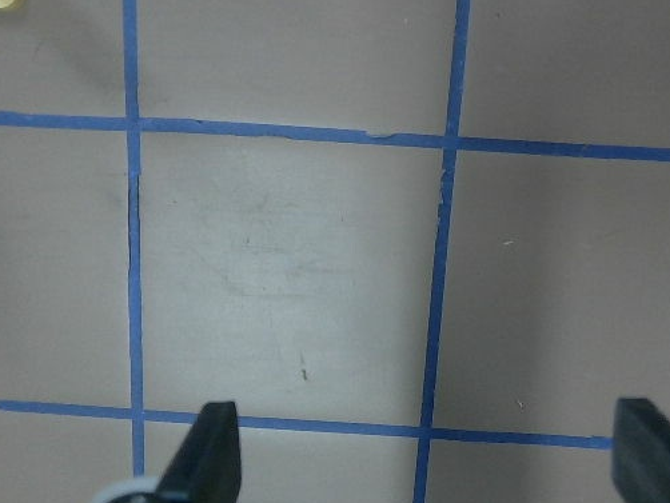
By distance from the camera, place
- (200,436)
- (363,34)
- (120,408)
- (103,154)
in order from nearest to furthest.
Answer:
(200,436), (363,34), (103,154), (120,408)

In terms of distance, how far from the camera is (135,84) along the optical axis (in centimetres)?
47.4

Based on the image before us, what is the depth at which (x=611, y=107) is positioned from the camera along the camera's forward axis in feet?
1.466

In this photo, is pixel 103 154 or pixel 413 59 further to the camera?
pixel 103 154

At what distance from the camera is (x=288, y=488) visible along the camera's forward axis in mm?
528

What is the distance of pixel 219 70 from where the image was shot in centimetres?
46.7

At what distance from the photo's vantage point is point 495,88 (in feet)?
1.482

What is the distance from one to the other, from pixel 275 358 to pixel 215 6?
269 mm

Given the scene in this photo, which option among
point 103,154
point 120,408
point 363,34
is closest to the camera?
point 363,34

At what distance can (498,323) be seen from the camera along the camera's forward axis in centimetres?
48.5

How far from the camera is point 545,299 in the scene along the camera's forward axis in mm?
478

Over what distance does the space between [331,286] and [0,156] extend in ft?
0.882

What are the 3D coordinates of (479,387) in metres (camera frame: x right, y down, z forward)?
(0.117, 0.110, 0.497)

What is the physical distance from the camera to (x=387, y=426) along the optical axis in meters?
0.510

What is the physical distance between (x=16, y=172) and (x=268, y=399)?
26.1cm

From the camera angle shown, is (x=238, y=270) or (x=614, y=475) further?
(x=238, y=270)

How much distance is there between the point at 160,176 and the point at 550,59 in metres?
0.302

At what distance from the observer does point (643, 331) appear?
47.6 cm

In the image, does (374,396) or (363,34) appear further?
(374,396)

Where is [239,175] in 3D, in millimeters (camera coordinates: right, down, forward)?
(-72, -57, 480)

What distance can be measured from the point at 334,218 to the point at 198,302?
5.03 inches

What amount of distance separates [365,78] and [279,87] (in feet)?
0.207

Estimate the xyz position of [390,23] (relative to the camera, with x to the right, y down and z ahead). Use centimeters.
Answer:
(4.0, -16.4, 45.0)
